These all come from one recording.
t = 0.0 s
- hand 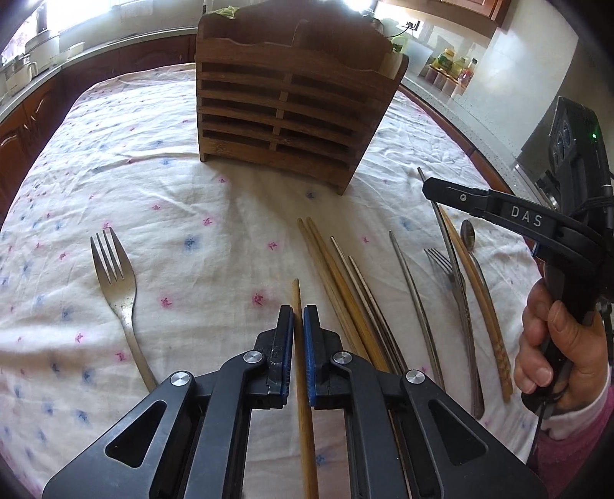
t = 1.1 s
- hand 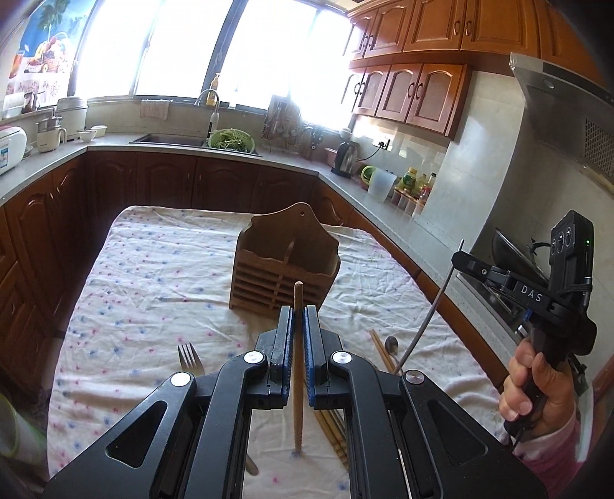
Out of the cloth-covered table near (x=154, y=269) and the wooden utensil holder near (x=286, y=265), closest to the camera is the wooden utensil holder.
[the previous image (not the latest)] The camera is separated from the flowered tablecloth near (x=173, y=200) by 16.8 cm.
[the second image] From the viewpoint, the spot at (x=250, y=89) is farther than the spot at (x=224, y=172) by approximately 33.7 cm.
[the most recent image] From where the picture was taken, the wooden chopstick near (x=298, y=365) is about 11.7 cm away.
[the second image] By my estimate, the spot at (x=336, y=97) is 169.1 cm from the camera.
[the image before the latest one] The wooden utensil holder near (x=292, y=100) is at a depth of 14.7 cm.
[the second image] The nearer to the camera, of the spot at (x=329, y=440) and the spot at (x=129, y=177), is the spot at (x=329, y=440).
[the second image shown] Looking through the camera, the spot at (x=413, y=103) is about 98.0 cm away.
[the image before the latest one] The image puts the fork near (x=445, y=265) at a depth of 19.9 cm.
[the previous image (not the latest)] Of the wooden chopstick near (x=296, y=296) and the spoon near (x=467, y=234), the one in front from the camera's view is the wooden chopstick.
